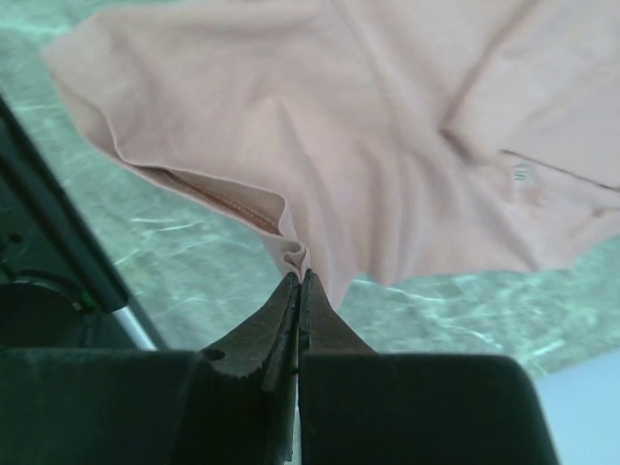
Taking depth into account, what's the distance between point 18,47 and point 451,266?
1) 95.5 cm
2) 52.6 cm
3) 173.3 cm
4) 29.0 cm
4)
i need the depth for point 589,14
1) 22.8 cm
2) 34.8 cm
1)
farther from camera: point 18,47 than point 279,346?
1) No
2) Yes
2)
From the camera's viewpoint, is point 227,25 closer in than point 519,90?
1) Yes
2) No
1)
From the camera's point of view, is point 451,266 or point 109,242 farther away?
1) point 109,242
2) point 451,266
2)
